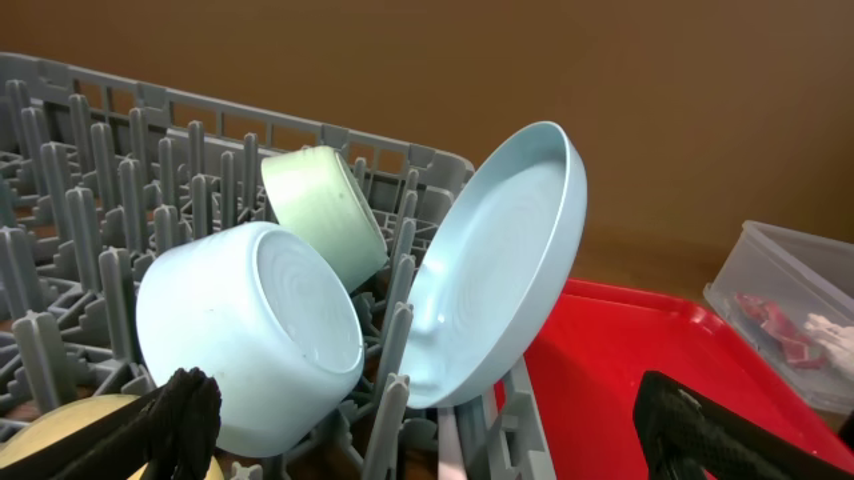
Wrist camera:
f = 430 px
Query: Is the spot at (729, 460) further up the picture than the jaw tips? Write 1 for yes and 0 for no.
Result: 0.
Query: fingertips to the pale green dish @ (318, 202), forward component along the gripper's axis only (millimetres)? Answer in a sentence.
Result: The forward offset of the pale green dish @ (318, 202) from the gripper's fingertips along the tool axis is 181mm.
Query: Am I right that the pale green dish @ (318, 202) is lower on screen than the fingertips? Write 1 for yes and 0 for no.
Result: 0.
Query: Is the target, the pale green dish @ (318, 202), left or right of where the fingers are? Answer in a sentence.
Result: Horizontally, the pale green dish @ (318, 202) is offset from the gripper to the left.
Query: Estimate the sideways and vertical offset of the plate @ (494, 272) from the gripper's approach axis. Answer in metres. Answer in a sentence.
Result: In the tool frame, pointing the fingers straight at the plate @ (494, 272) calls for a shift of 0.044m right and 0.071m down.
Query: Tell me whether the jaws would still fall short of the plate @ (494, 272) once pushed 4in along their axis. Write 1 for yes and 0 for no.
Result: 1
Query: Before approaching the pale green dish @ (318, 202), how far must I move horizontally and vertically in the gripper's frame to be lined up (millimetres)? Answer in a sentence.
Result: The in-plane displacement from the gripper axis to the pale green dish @ (318, 202) amounts to 68mm left and 24mm down.
